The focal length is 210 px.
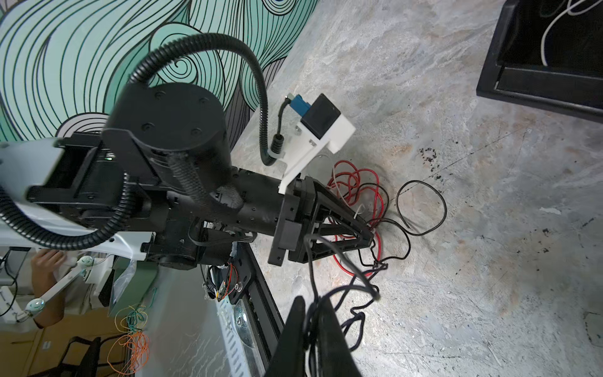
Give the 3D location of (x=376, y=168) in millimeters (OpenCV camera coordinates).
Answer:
(89, -22, 285)

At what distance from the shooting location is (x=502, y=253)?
181 mm

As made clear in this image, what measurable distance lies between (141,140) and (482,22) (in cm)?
36.8

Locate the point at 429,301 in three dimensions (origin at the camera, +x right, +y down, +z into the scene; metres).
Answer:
(0.114, 0.104, 0.203)

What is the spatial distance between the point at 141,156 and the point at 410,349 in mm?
272

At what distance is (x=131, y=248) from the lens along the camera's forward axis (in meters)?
0.294

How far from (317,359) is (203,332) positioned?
17.92 inches

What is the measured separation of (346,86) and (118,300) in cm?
83.6

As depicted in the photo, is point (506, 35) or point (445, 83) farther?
point (445, 83)

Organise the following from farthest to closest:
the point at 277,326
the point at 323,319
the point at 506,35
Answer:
the point at 277,326 > the point at 506,35 > the point at 323,319

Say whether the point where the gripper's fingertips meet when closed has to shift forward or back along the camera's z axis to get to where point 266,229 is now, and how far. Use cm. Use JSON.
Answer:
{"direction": "forward", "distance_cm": 11.2}

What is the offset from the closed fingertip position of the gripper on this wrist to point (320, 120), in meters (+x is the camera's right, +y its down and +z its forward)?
(0.009, -0.094, 0.057)

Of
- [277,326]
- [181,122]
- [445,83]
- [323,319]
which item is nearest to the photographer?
[323,319]

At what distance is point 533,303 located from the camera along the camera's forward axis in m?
0.161

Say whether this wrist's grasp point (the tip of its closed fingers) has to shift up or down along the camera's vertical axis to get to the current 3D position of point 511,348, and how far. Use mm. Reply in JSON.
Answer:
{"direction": "down", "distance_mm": 66}

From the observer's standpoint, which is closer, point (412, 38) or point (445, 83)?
point (445, 83)

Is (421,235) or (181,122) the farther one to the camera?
(421,235)

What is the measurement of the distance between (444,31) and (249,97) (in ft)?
1.631

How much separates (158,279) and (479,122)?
2.767ft

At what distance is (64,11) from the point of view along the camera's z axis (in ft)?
1.272

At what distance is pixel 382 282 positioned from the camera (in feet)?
0.774

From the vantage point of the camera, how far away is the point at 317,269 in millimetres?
295

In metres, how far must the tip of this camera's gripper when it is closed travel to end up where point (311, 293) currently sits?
0.214

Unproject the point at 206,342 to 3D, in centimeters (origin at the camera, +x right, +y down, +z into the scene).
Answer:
(-19.6, 27.8, 40.0)

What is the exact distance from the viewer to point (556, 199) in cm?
17.0

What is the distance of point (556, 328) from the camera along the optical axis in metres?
0.150

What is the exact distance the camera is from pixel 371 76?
0.345 meters
